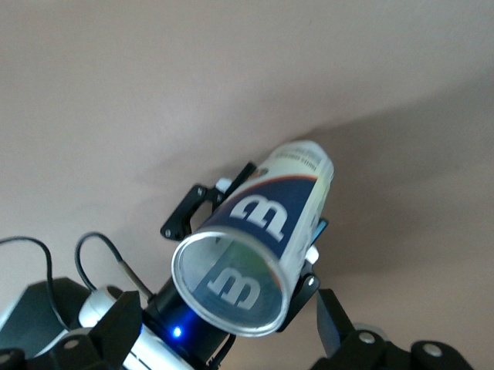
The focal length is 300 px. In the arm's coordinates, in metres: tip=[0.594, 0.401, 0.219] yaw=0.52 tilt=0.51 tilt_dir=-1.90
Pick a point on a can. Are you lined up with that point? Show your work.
Can: pixel (235, 269)
Spot straight below the gripper: (310, 162)
Error right in the picture ≈ -0.014 m
Error up in the picture ≈ -0.018 m
Picture right, in the arm's axes = (cos(yaw), sin(yaw)) = (cos(0.52), sin(0.52)) = (0.868, 0.497)
Picture up, in the arm's axes = (-sin(yaw), cos(yaw)) = (-0.497, 0.868)
Move = error right * picture right + error up * picture up = -0.014 * (0.868, 0.497) + (-0.018) * (-0.497, 0.868) = (-0.003, -0.023) m
Target = tip + move = (0.594, 0.401) + (-0.003, -0.023) = (0.591, 0.378) m
Distance to move = sqrt((-0.003)^2 + (-0.023)^2) = 0.023 m
Lined up (within 0.02 m)? 0.023 >= 0.02, so no
